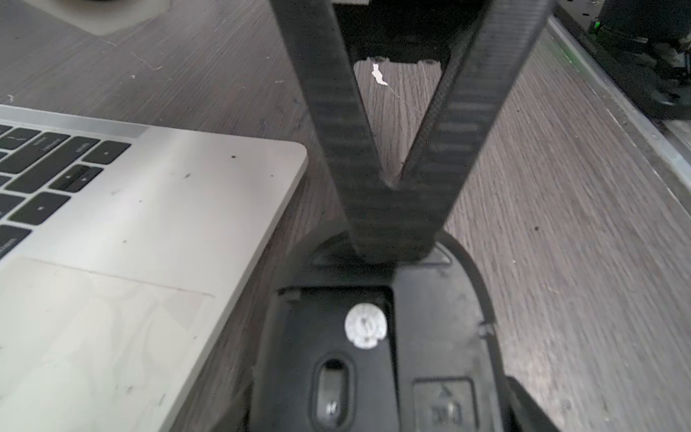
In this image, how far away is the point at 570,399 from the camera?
0.330 ft

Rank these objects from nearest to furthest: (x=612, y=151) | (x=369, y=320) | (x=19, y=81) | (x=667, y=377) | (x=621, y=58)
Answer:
(x=369, y=320) < (x=667, y=377) < (x=612, y=151) < (x=621, y=58) < (x=19, y=81)

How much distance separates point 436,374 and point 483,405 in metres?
0.011

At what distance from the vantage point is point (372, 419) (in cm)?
6.9

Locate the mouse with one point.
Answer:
(438,313)

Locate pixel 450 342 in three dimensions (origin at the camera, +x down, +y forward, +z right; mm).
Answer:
(26, 75, 24)

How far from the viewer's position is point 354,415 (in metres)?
0.070

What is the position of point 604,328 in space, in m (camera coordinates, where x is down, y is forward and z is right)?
(0.037, 0.114, 0.091)

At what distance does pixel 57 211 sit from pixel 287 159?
10.2cm

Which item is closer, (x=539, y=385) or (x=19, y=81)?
(x=539, y=385)

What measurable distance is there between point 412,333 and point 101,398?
9.5cm

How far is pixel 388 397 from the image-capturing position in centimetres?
7.1

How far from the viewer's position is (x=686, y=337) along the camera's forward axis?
0.110 m

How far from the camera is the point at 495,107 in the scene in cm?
5.8

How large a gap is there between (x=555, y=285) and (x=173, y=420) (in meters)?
0.136

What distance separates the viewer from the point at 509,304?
0.123m

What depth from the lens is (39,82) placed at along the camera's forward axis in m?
0.261

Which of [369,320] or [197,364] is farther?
[197,364]
